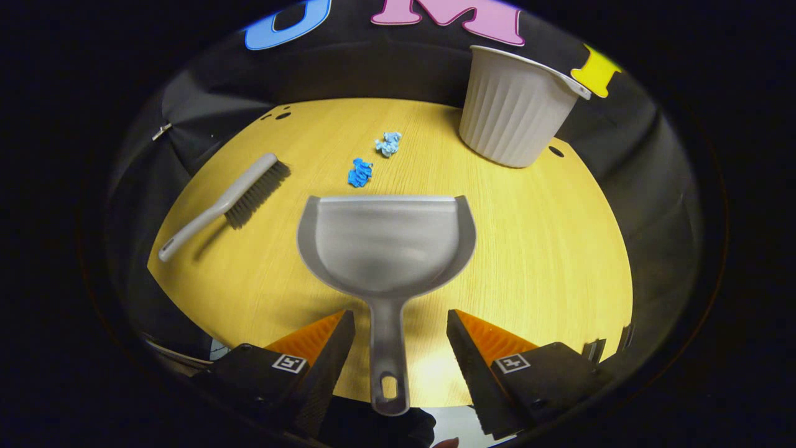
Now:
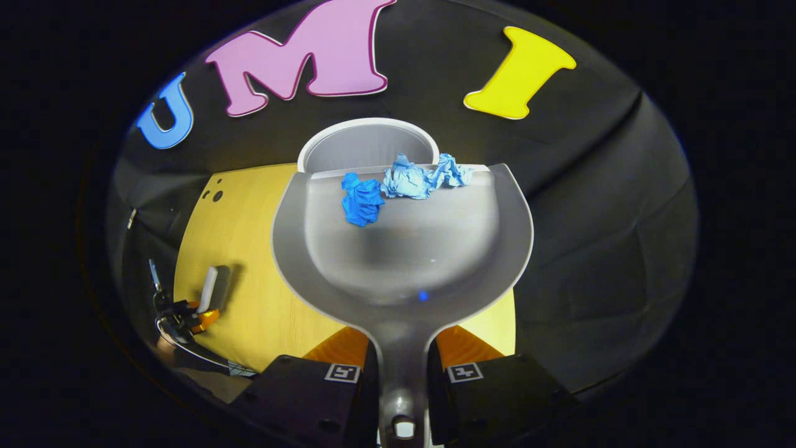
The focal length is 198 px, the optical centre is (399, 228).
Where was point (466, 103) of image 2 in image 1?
moved
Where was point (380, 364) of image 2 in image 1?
on the gripper
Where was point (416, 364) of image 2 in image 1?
on the gripper
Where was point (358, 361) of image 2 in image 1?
on the gripper
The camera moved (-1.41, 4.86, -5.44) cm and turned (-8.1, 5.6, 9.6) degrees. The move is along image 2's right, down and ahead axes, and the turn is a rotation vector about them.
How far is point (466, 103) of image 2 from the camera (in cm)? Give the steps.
In image 1: it moved, so can't triangulate
Depth by eye: about 20.5 cm
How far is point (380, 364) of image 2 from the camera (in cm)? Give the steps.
In image 1: it moves with the camera, so can't triangulate
Depth by eye: about 7.6 cm
